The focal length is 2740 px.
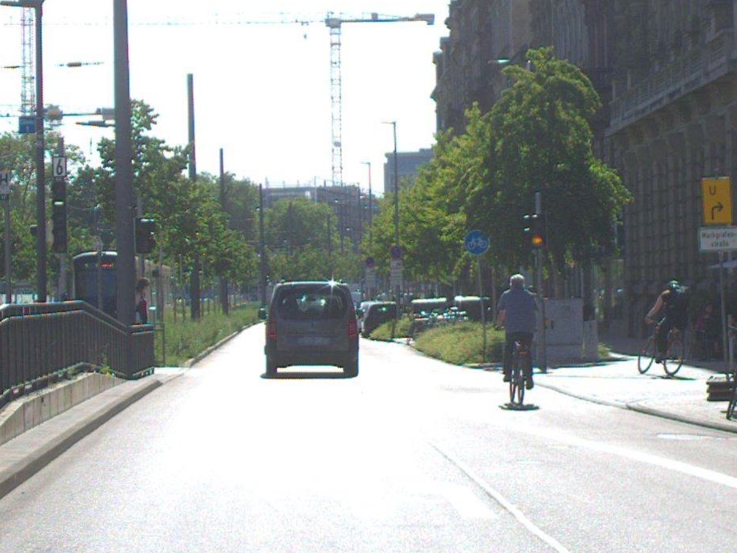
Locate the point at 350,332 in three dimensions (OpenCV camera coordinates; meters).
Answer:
(-0.34, 1.05, 51.44)

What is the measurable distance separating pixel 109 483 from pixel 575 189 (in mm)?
43591

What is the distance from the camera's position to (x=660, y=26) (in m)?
80.3

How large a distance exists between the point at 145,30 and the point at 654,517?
3174cm

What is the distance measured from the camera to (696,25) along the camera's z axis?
7606 cm

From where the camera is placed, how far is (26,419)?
25347 mm

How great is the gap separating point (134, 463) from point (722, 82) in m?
42.0

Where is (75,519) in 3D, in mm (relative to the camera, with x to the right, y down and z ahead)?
(-1974, 1629, 18435)

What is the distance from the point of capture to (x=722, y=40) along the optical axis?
6991 cm

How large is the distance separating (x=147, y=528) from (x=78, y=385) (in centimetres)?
1366

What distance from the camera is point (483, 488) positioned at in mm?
21630

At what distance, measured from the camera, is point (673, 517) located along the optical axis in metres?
19.3

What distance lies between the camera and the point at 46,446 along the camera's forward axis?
24483mm

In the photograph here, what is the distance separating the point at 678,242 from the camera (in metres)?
79.6

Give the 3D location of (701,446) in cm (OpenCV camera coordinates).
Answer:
(345, 174, 2843)

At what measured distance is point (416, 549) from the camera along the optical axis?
642 inches

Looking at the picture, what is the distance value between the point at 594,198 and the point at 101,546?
48.9 metres
